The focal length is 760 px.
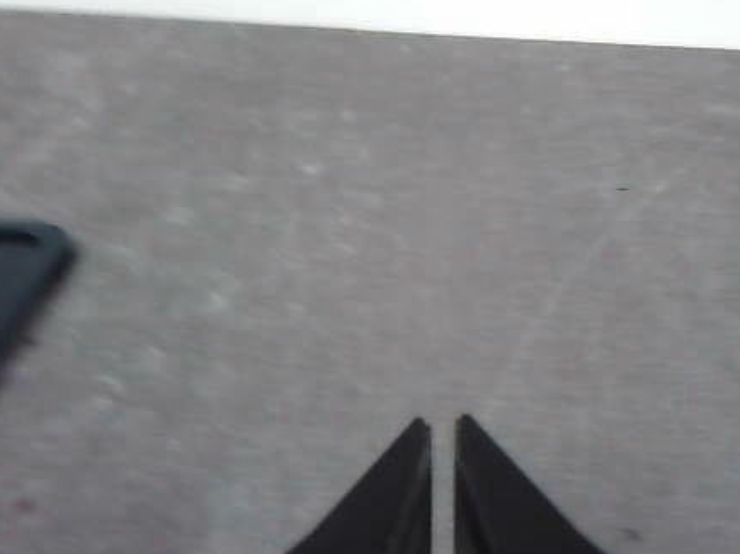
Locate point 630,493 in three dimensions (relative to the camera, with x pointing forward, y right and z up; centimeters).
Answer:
(26.5, 9.1, -7.6)

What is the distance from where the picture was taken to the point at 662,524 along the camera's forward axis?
255mm

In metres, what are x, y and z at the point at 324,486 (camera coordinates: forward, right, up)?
(0.269, -0.016, -0.072)

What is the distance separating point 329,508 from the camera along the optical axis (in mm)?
261

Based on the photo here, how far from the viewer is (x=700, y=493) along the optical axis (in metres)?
0.266

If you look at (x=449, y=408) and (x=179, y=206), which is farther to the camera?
(x=179, y=206)

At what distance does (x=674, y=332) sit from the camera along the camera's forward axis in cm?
34.2

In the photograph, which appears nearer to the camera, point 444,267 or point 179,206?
point 444,267

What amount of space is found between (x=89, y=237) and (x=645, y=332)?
0.903 feet

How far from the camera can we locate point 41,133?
1.632 ft

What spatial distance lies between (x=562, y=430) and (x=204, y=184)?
256mm

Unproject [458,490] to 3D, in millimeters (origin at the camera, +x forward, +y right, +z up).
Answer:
(107, 12, -30)

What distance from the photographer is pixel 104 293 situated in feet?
1.179

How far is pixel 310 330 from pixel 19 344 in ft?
0.383

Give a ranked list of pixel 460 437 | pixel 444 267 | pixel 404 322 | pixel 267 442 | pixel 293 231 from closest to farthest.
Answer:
pixel 460 437 → pixel 267 442 → pixel 404 322 → pixel 444 267 → pixel 293 231

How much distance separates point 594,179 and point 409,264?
157 millimetres

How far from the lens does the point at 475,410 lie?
29.9 centimetres

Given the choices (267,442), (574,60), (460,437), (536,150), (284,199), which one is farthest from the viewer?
(574,60)

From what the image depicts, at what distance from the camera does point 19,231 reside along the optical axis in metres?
0.386

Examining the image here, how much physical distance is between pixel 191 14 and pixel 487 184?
376mm

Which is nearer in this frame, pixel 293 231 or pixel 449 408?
pixel 449 408

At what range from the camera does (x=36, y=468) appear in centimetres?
27.6

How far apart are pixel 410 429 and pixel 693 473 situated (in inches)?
7.75
